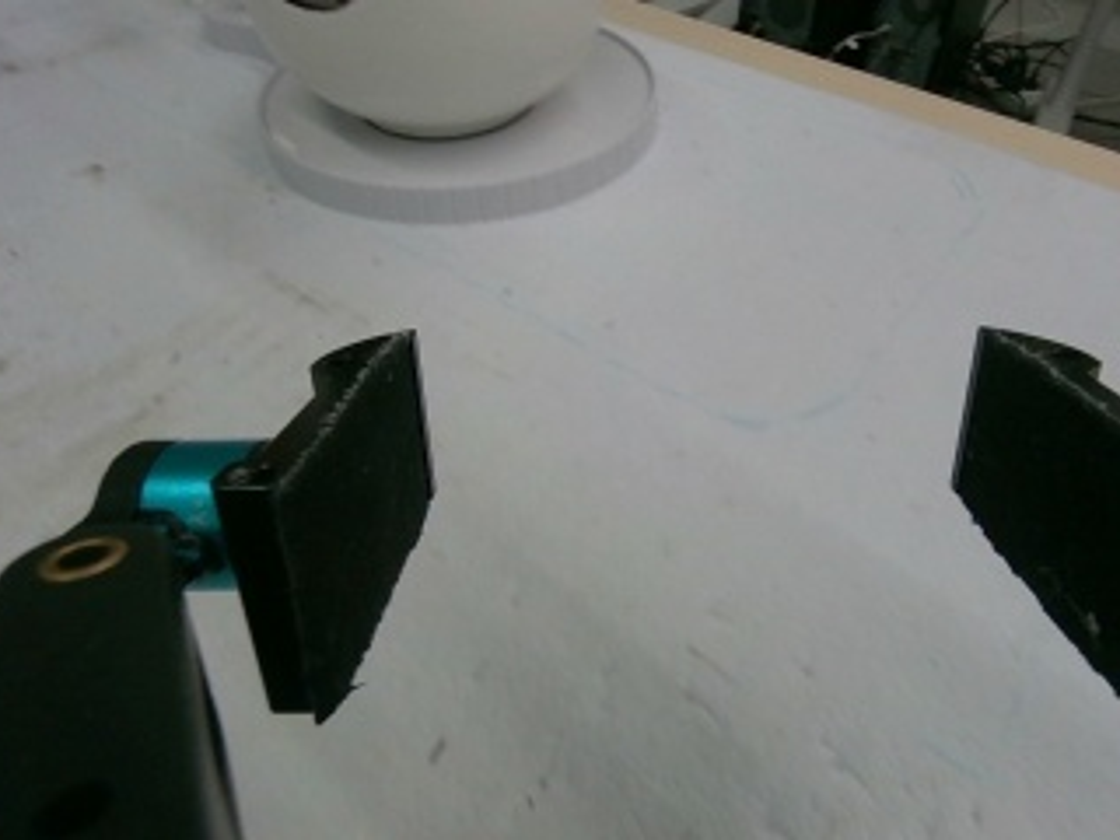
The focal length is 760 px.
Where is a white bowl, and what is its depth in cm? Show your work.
Location: (435, 64)
Edges: (285, 68), (575, 68)
Apparent size = 575 − 285 = 290 px
Actual size ≈ 10.4 cm
Depth = focal length × actual size ÷ apparent size = 760 × 10.4 ÷ 290 = 27.3 cm
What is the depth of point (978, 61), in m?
1.691
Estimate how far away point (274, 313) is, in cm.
24.6
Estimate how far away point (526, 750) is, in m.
0.156
